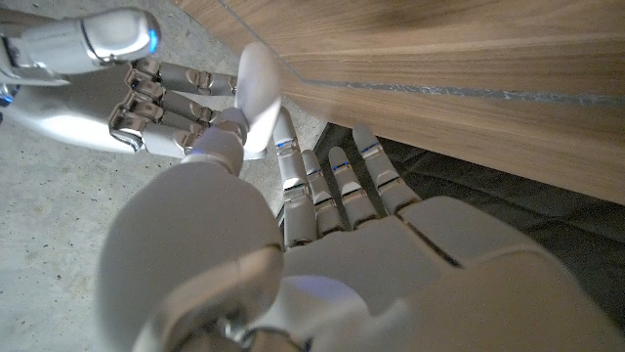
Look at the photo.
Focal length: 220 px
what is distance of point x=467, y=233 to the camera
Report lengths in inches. 2.5
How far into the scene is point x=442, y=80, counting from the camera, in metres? 0.287
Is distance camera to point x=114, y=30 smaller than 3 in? No
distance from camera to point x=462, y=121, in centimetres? 35.2
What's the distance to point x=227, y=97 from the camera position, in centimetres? 66.9
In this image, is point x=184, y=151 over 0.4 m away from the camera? No
